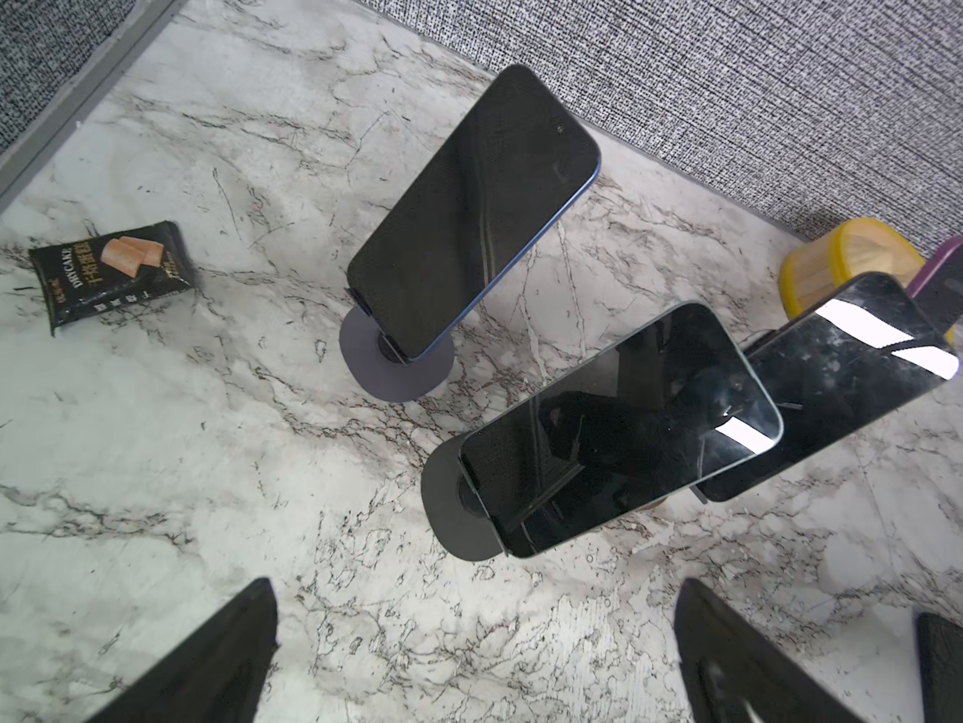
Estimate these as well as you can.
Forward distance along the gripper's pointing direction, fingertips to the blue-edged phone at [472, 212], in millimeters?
162 mm.
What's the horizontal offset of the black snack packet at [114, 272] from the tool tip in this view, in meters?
Left by 0.21 m.
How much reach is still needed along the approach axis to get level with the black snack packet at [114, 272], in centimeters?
18 cm.
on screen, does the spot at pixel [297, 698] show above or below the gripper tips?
Below.
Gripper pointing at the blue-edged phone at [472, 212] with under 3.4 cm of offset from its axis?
No.
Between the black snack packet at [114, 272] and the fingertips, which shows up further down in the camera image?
The fingertips.
